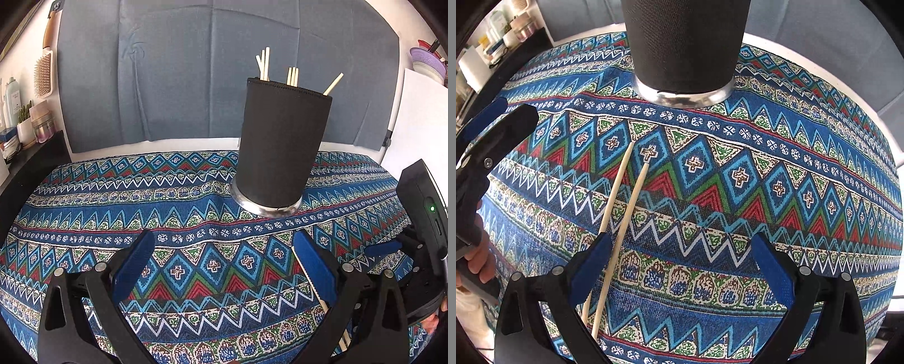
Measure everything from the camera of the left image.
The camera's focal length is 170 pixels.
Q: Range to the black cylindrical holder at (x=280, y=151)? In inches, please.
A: 6.9
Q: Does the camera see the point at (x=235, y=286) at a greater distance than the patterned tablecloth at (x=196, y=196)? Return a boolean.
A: False
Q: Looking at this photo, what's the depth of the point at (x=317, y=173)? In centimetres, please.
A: 32.2
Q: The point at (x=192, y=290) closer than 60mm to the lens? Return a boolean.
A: False
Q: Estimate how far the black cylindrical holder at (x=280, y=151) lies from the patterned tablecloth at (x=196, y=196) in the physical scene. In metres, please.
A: 0.131
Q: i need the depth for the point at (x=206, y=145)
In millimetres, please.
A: 381
